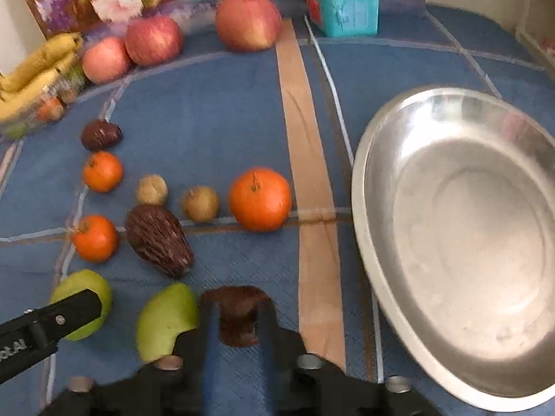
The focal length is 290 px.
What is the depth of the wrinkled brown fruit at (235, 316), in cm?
14.0
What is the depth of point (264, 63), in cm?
25.9
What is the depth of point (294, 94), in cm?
22.5
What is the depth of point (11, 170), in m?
0.32
